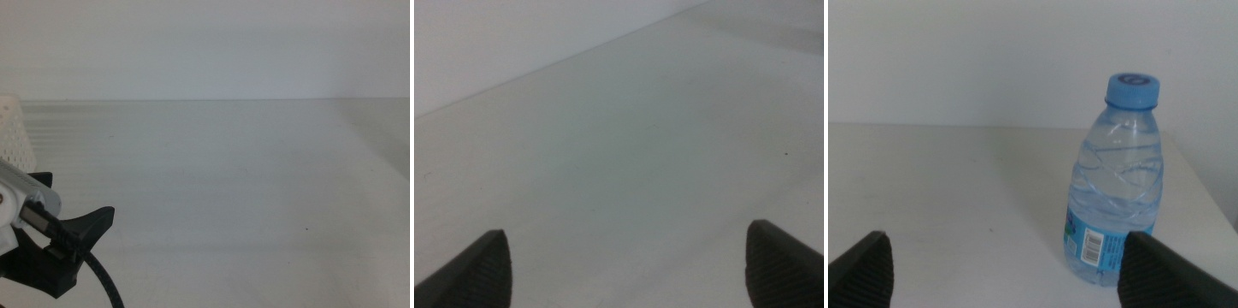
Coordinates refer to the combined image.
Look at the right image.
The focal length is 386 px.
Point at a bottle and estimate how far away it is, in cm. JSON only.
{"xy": [1116, 197], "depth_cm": 26.3}
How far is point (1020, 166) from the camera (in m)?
0.461
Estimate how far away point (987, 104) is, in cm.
53.9
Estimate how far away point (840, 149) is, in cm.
49.2
